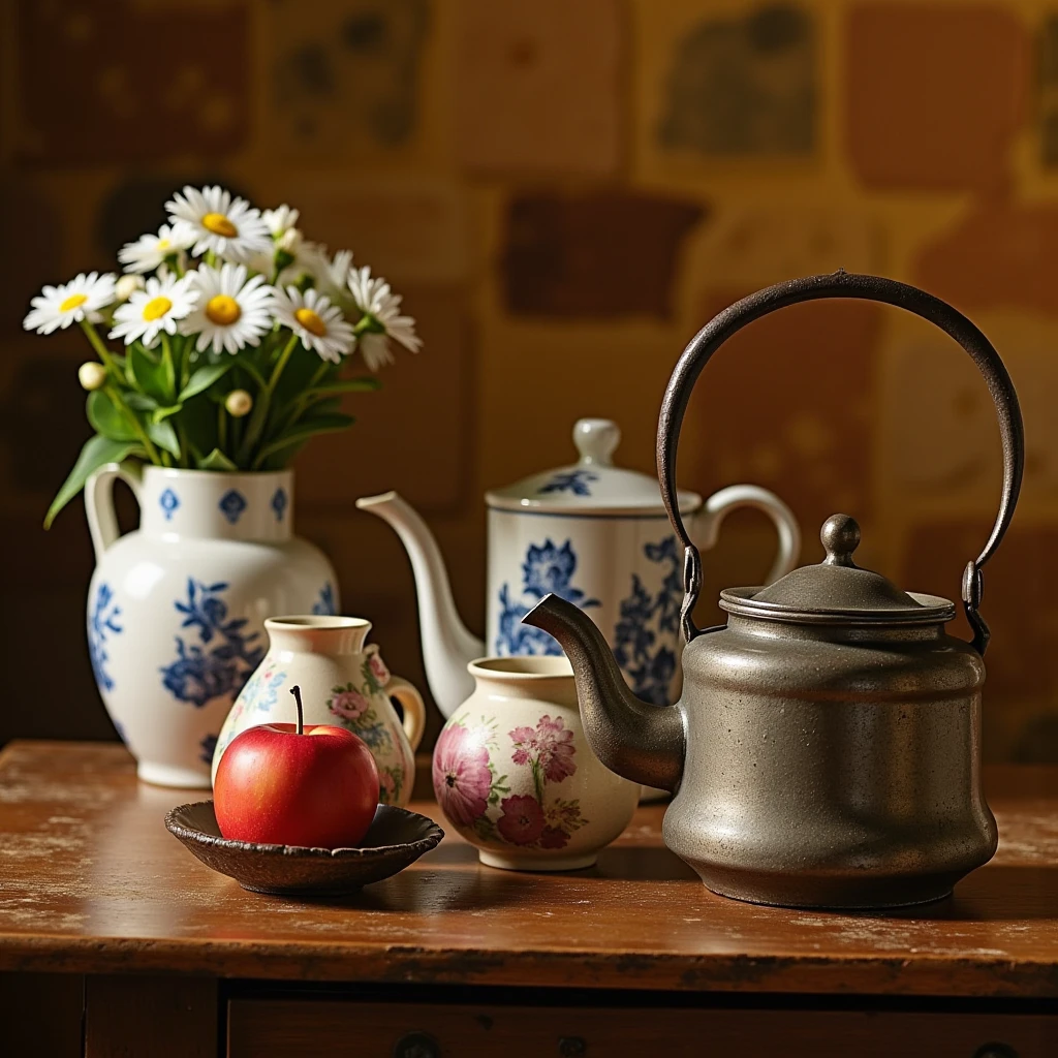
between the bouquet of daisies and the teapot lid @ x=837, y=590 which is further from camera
the bouquet of daisies

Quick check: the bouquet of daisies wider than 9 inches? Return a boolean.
false

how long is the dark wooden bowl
4.6 inches

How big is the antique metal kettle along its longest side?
10.9 inches

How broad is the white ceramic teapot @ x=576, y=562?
8.1 inches

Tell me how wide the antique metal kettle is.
7.0 inches

